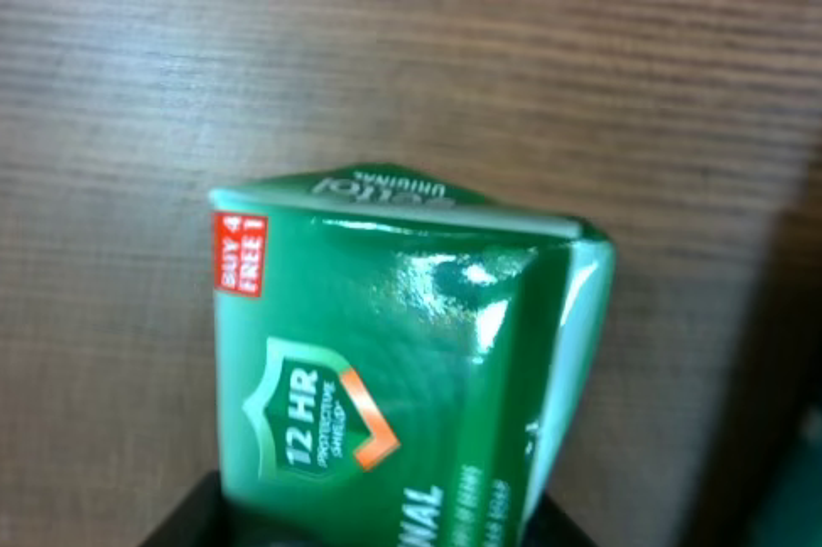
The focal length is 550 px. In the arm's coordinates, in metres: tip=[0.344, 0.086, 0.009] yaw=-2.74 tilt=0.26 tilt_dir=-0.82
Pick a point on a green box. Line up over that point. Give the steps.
Green box: pixel (377, 353)
Going straight down, the gripper lands at: (372, 499)
Offset right in the picture ≈ 0.003 m
Offset up in the picture ≈ 0.033 m
Picture right, in the arm's axes = (cos(yaw), sin(yaw)) = (cos(-2.74), sin(-2.74)) = (-0.920, -0.391)
Picture up, in the arm's axes = (-sin(yaw), cos(yaw)) = (0.391, -0.920)
Move = offset right × picture right + offset up × picture up = 0.003 × (-0.920, -0.391) + 0.033 × (0.391, -0.920) = (0.010, -0.032) m
Goal = tip + move = (0.344, 0.086) + (0.010, -0.032) = (0.354, 0.054) m
Distance to move = √(0.010² + (-0.032)²) = 0.034 m
Lined up before the move (within 0.02 m)? 0.034 ≥ 0.02, so no
